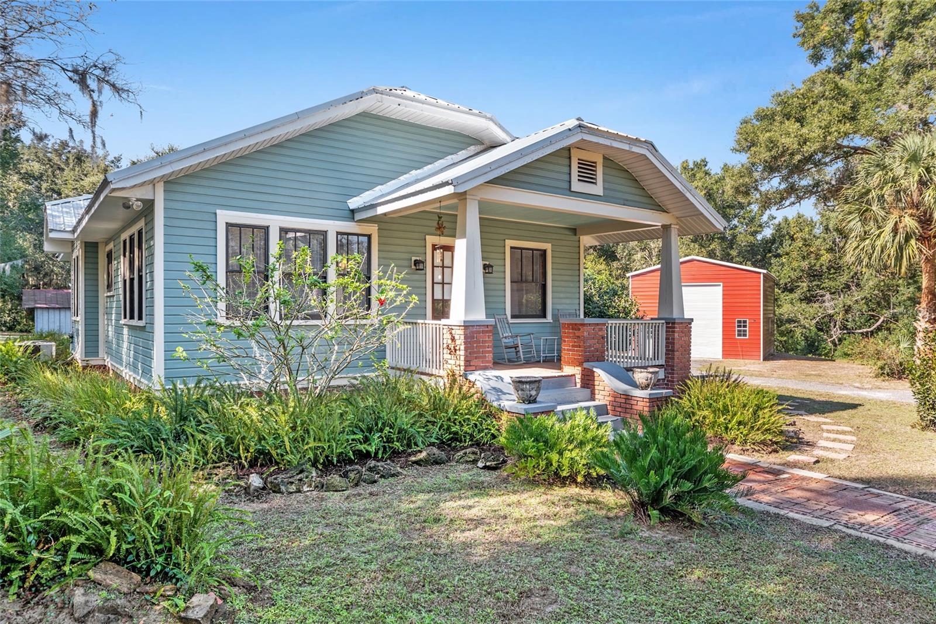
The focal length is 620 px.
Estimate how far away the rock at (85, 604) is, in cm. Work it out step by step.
Endpoints: (79, 586), (79, 621)
Physical size ≈ 20.0 cm
Size in pixels = 621 − 586 = 35 px
Depth = focal length × physical size / size in pixels = 620 × 20.0 / 35 = 354.3 cm
